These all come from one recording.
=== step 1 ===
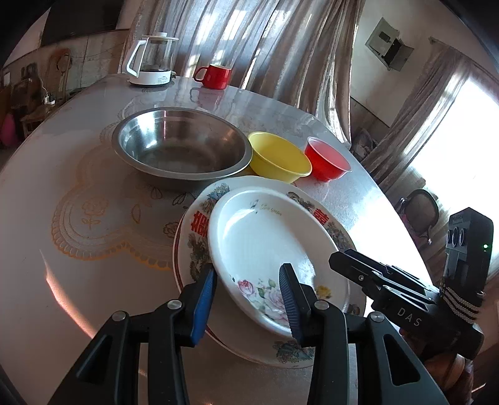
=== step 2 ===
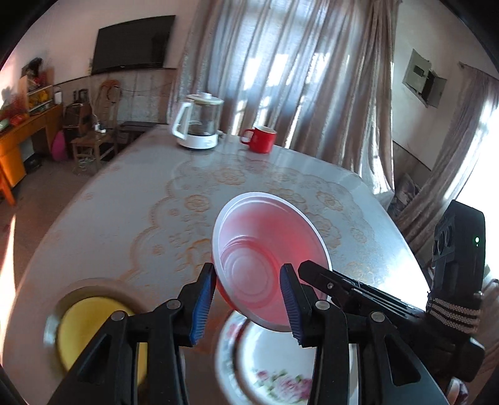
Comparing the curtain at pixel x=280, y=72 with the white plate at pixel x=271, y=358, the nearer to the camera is the white plate.
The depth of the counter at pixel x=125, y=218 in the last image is 30 cm.
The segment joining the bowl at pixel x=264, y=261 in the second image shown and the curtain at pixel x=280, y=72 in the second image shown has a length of 175 cm.
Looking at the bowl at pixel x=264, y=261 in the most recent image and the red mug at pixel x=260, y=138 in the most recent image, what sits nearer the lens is the bowl.
